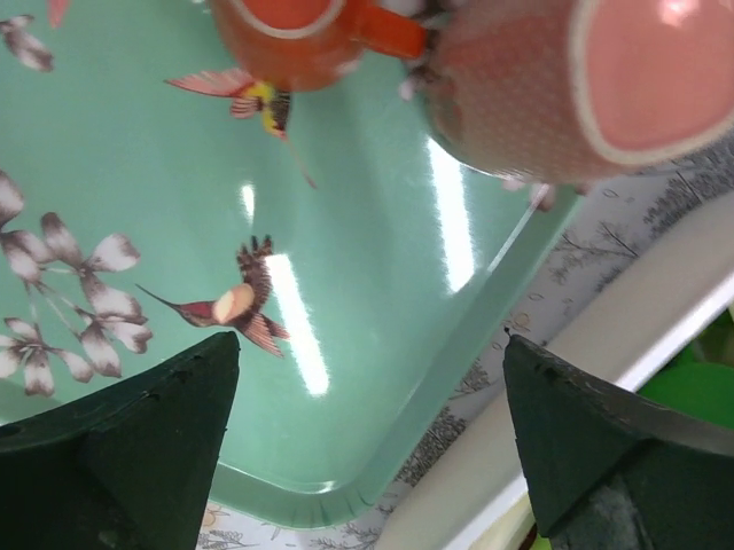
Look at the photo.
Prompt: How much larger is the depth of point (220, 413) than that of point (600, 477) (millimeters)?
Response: 50 mm.

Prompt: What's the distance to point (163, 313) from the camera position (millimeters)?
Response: 241 mm.

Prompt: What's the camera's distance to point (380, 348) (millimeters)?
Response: 255 mm.

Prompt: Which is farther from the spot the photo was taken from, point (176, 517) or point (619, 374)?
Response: Point (619, 374).

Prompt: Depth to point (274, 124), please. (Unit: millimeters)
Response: 217 mm.

